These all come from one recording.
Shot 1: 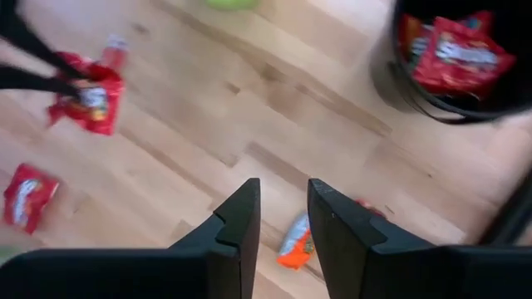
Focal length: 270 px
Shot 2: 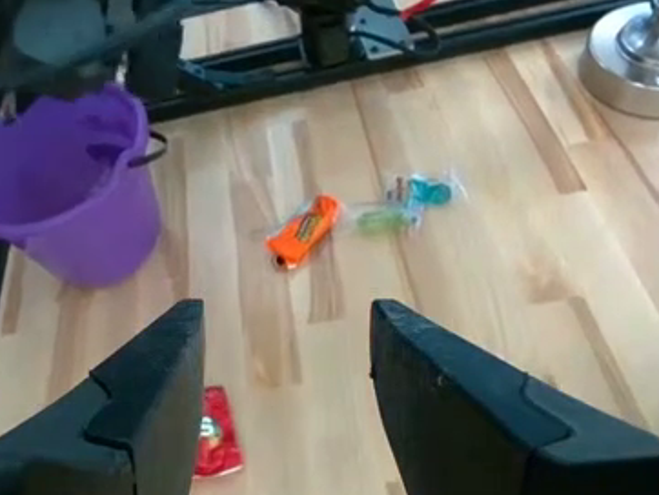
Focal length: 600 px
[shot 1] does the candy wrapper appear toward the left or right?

right

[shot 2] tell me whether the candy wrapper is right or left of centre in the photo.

left

